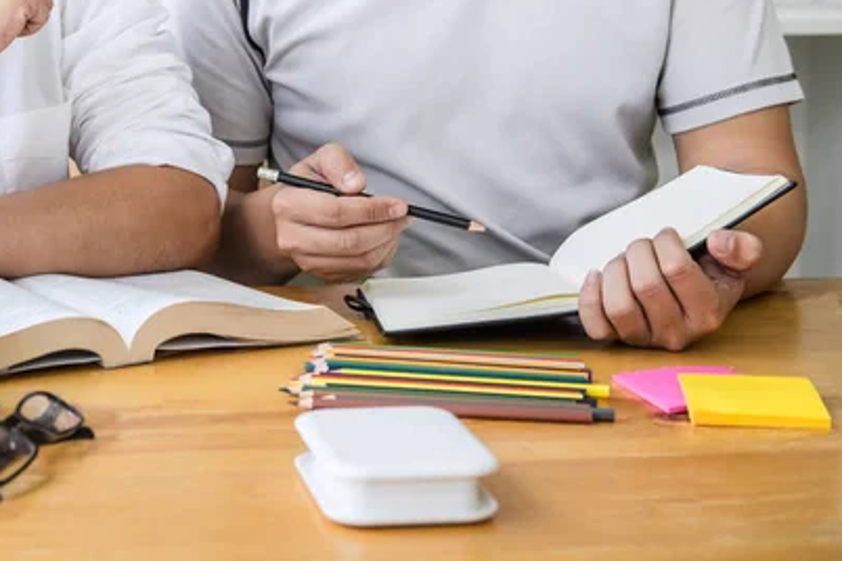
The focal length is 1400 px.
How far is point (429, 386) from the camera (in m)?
1.025
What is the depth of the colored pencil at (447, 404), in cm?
100.2
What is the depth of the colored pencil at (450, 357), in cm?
108.7
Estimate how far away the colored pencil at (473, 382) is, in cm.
103.3
